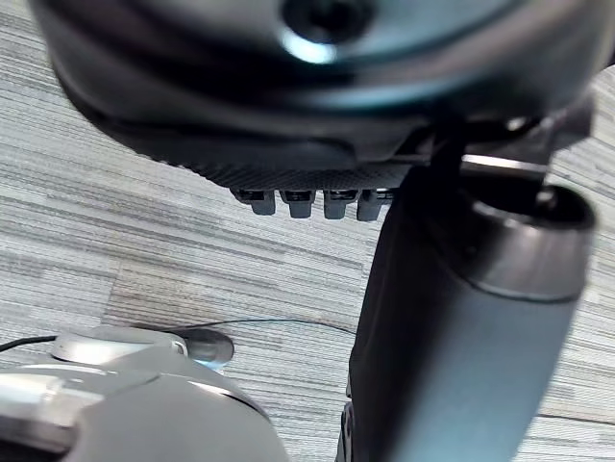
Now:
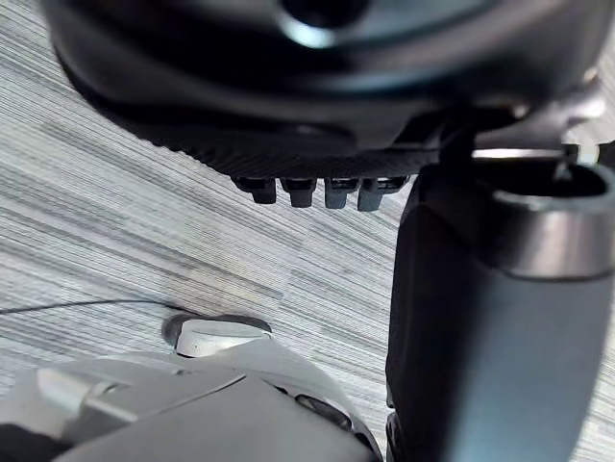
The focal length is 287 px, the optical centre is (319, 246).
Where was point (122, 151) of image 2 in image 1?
hidden
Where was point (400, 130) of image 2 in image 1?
on the gripper
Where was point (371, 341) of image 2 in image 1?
hidden
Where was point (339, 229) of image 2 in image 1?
hidden
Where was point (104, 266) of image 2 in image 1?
[219, 241]
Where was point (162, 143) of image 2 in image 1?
on the gripper
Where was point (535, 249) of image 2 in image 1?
moved
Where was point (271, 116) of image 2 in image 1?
on the gripper
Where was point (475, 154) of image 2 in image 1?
moved
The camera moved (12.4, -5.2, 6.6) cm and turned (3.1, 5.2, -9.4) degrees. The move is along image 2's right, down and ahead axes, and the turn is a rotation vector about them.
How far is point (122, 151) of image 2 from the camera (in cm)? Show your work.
Match in image 1: hidden, so can't triangulate
Depth by eye ≈ 53.8 cm
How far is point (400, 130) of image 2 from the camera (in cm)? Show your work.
Match in image 1: it moves with the camera, so can't triangulate
Depth by eye ≈ 5.1 cm
